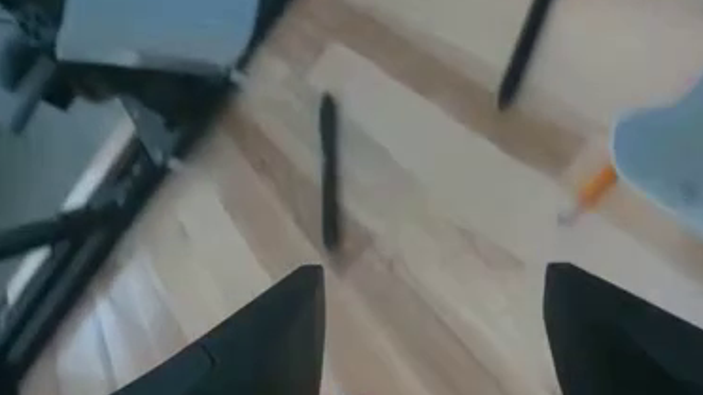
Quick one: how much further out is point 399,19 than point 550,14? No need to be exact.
10 centimeters
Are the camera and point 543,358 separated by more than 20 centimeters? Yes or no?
yes
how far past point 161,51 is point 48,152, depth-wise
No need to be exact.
313 centimeters
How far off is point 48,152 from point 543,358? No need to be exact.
363 centimeters
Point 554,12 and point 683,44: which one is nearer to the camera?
point 683,44
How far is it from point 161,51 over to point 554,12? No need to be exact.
24 centimeters
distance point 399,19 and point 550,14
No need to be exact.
14 centimeters
